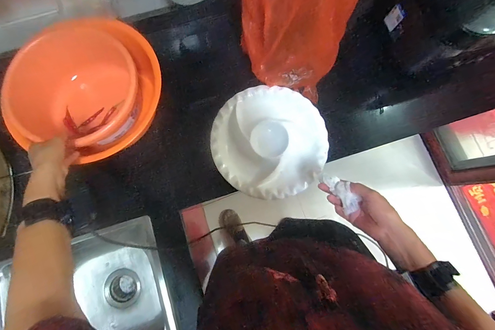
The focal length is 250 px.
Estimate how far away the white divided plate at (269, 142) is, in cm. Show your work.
Edges: (209, 142), (329, 142)
Real size ≈ 30.8 cm
Size in pixels = 329 - 209 = 120 px
Distance = focal length * real size / size in pixels = 250 * 30.8 / 120 = 64.2 cm
